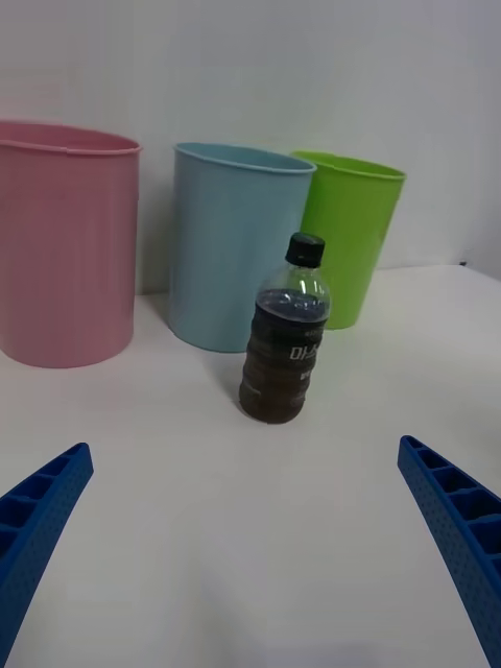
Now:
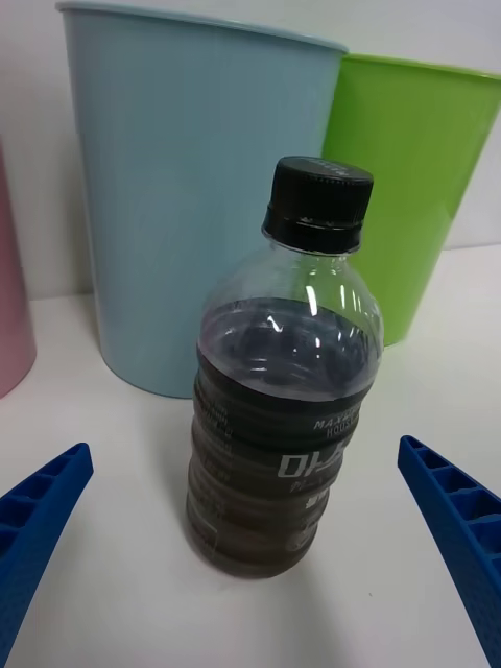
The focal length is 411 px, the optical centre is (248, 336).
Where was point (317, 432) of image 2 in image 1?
[306, 337]
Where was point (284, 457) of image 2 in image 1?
[293, 348]
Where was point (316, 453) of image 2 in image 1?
[305, 347]
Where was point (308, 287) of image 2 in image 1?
[302, 281]
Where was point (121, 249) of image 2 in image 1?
[199, 266]
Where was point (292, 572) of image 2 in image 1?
[293, 421]
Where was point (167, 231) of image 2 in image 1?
[226, 257]
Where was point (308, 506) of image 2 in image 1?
[301, 379]
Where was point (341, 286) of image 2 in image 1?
[314, 281]
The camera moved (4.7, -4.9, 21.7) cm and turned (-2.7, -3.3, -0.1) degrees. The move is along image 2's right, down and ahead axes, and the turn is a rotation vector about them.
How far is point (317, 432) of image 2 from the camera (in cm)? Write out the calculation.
Same point in image 1: (306, 337)
Lens distortion: small
Without the rotation = (306, 337) rotated by (2.7, 3.3, 0.1) degrees = (330, 318)
Shift in y = 318 - 432 = -114 px
Pixels from centre = 318 - 336 = -18 px
Depth = (focal length * move down - pixels from centre * move ahead) / shift = (411 * (-4.9) - (-18) * 21.7) / (-114) = (-2013.9 - (-390.6)) / (-114) = -1623.3 / (-114) = 14.2 cm
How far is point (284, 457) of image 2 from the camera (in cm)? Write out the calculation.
Same point in image 1: (293, 348)
Lens distortion: small
Without the rotation = (293, 348) rotated by (2.7, 3.3, 0.1) degrees = (317, 329)
Shift in y = 329 - 457 = -128 px
Pixels from centre = 329 - 336 = -7 px
Depth = (focal length * move down - pixels from centre * move ahead) / shift = (411 * (-4.9) - (-7) * 21.7) / (-128) = (-2013.9 - (-151.9)) / (-128) = -1862 / (-128) = 14.5 cm
